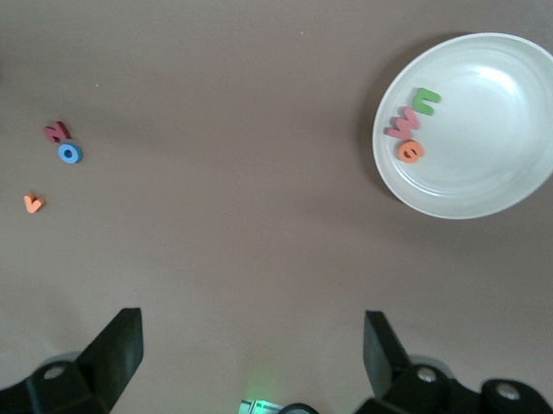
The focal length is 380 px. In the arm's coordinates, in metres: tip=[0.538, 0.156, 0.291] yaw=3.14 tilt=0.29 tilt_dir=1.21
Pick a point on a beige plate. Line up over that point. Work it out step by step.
Beige plate: at (513, 180)
Going straight down, the gripper lands at: (294, 138)
Gap right in the picture: about 0.243 m
Gap up in the picture: about -0.041 m
Picture right, in the arm's axes = (cos(yaw), sin(yaw)) = (cos(3.14), sin(3.14)) = (-1.000, 0.002)
Picture up, in the arm's axes = (-sin(yaw), cos(yaw)) = (-0.002, -1.000)
Move = gap right * picture right + gap up * picture up = 0.243 * (-1.000, 0.002) + (-0.041) * (-0.002, -1.000) = (-0.243, 0.041) m
Goal = tip + move = (0.538, 0.156) + (-0.243, 0.041) = (0.295, 0.197) m
Length of the move = sqrt((-0.243)^2 + 0.041^2) = 0.246 m
Lined up before moving (within 0.02 m)? 0.246 >= 0.02, so no
